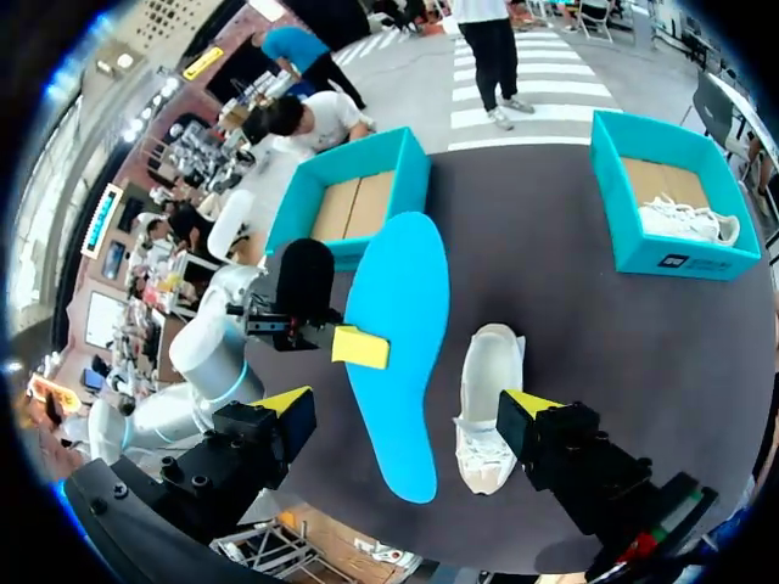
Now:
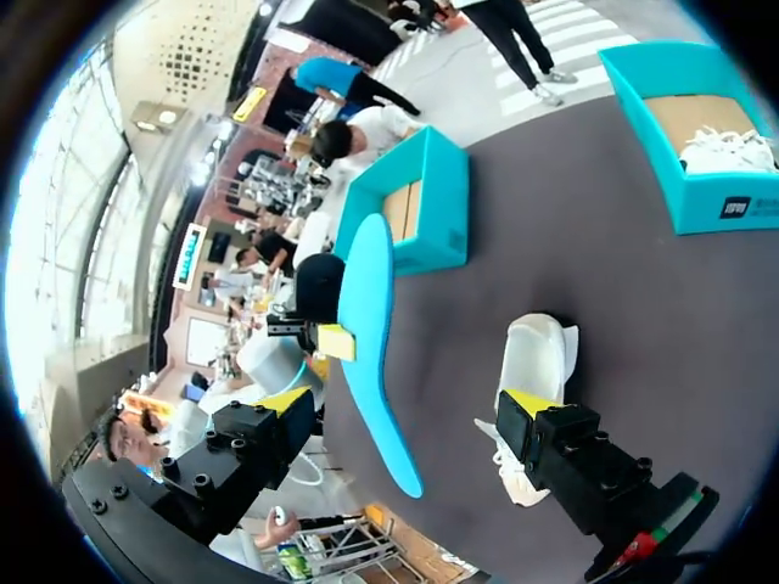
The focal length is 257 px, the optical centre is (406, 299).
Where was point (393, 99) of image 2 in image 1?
[345, 87]
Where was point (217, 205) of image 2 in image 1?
[138, 166]
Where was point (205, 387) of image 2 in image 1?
[104, 373]
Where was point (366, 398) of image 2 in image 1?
[394, 407]
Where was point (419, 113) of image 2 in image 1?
[365, 107]
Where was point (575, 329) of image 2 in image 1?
[523, 340]
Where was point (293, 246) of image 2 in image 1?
[209, 223]
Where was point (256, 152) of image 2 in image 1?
[189, 116]
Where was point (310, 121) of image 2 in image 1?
[252, 94]
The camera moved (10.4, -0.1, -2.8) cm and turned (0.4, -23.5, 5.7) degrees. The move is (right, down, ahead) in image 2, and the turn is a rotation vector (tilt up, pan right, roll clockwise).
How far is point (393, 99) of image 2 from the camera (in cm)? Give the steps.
Same point in image 1: (345, 87)
Lens distortion: too large to triangulate
Depth by eye ≈ 215.9 cm
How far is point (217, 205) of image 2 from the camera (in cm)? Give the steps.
Same point in image 1: (138, 166)
Lens distortion: too large to triangulate
Depth by eye ≈ 504.3 cm
